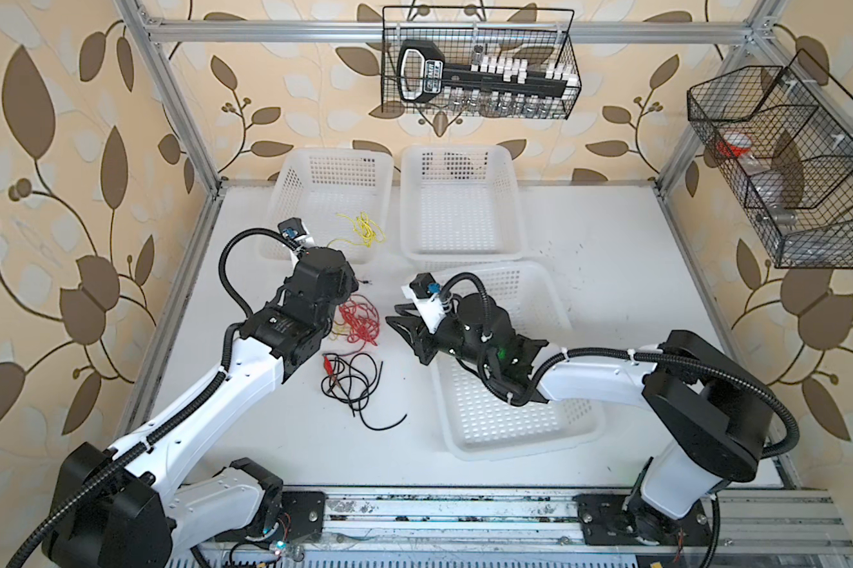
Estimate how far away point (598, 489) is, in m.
0.780
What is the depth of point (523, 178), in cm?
124.0
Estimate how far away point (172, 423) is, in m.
0.456
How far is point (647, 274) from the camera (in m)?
1.056
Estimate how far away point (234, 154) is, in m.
1.204
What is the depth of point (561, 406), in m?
0.847
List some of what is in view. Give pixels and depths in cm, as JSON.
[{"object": "back middle white basket", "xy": [459, 205], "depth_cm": 118.4}, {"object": "aluminium base rail", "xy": [327, 533], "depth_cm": 74.0}, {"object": "red capped item", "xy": [734, 145], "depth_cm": 81.8}, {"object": "black tool with handle", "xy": [424, 75], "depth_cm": 85.6}]
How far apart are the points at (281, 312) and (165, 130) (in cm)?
68.6
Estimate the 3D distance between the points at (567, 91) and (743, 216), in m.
0.348
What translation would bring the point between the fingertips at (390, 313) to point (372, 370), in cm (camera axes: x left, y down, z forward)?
3.6, 11.7, 6.2
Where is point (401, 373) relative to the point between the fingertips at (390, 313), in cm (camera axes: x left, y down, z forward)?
-1.6, 12.8, 8.0
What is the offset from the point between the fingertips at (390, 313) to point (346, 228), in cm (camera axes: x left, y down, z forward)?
7.8, -14.6, 1.8
